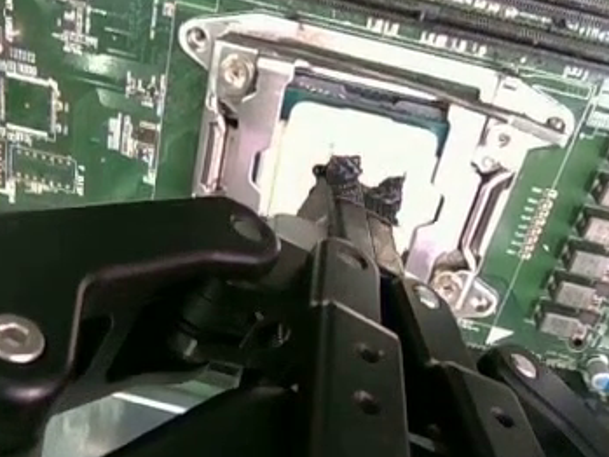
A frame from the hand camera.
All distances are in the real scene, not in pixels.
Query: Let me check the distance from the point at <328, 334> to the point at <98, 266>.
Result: 31 mm
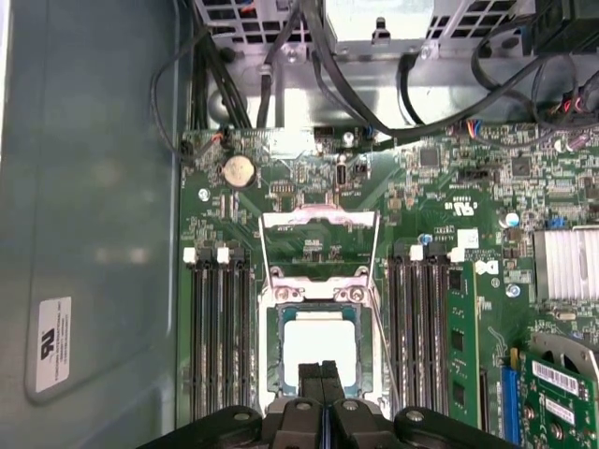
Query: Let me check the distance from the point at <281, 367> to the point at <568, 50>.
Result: 237 mm
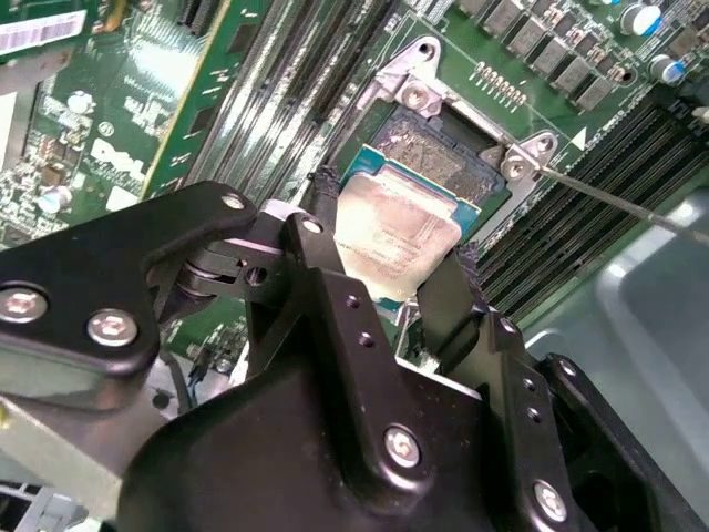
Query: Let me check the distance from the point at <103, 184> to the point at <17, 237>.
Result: 55 mm
